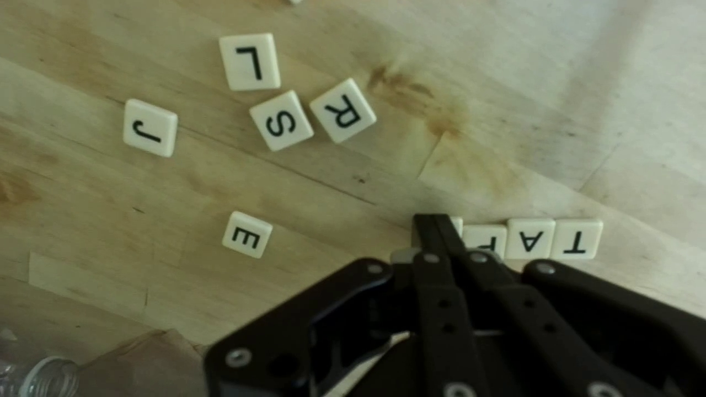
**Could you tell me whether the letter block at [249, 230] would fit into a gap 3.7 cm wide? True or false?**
True.

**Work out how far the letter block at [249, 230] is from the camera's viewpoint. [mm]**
The camera is 178 mm from the letter block at [249, 230].

